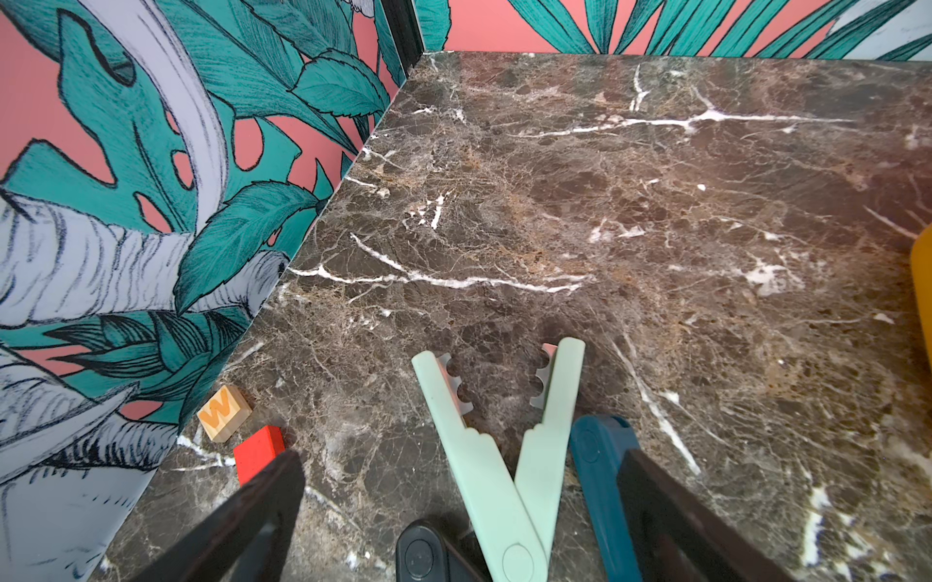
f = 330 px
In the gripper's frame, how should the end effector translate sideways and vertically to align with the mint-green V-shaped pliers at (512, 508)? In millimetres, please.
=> It's 31 millimetres right and 100 millimetres down.
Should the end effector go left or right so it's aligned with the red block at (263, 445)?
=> My answer: left.
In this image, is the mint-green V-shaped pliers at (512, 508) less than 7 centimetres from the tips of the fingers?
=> No.
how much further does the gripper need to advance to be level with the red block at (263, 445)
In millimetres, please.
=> Around 102 millimetres forward.
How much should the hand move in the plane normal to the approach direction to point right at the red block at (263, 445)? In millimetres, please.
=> It's 143 millimetres left and 122 millimetres down in the gripper's frame.
